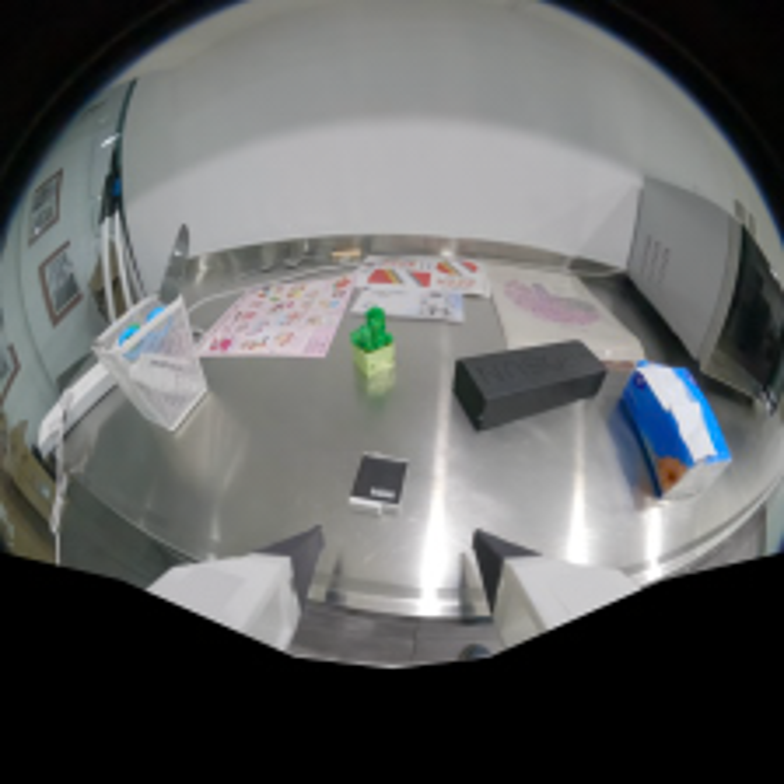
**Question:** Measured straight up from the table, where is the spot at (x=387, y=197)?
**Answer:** around 4.9 inches

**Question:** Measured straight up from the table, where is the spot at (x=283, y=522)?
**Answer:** around 0.0 inches

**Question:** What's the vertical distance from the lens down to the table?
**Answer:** around 7.9 inches

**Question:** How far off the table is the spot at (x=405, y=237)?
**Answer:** around 1.5 inches

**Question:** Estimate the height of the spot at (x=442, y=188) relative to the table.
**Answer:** around 5.8 inches

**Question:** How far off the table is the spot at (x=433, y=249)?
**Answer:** around 0.6 inches

